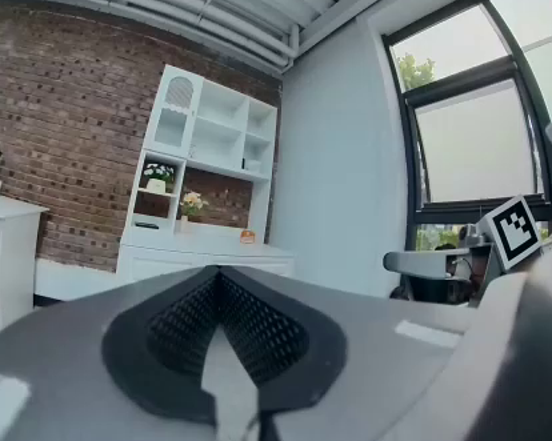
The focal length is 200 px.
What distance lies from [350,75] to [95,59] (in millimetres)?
2165

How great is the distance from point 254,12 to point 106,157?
79.25 inches

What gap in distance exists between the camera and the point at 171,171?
116.2 cm

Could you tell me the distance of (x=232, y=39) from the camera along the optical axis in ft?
4.345

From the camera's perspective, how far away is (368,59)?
4.334 feet

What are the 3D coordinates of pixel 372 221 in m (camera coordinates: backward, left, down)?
(-1.365, -0.640, 0.026)

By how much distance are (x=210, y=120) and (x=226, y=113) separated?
394 millimetres

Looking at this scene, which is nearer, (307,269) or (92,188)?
(92,188)

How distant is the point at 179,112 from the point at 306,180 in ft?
3.924

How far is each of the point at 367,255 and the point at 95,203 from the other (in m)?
1.889

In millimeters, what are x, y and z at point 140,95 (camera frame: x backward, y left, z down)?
(-1119, 1028, -961)

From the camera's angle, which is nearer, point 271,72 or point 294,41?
point 294,41

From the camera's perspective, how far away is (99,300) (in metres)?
0.058

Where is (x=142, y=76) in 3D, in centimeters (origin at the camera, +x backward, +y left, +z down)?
(-109.1, 103.6, -114.0)

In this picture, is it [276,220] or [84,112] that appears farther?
[276,220]

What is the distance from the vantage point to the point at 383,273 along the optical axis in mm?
1285

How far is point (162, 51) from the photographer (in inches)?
45.29

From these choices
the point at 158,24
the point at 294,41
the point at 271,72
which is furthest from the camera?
the point at 271,72

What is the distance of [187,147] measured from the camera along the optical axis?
1141 mm

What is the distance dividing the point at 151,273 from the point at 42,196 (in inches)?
41.42

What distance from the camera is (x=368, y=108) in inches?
53.95

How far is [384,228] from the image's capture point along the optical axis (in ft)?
4.269

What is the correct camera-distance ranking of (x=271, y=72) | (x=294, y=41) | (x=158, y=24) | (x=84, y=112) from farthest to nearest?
(x=271, y=72), (x=294, y=41), (x=158, y=24), (x=84, y=112)
